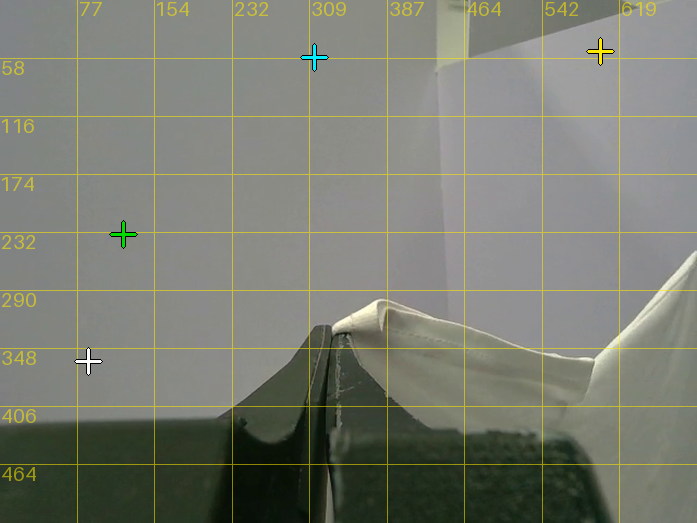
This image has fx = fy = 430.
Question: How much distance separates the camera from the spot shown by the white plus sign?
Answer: Around 567 millimeters.

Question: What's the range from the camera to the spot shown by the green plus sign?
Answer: Around 583 millimeters.

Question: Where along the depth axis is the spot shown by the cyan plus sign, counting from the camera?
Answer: Around 761 millimeters.

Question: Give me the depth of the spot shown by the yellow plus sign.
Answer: Around 740 millimeters.

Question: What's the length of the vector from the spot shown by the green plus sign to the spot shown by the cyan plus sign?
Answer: Around 451 millimeters.

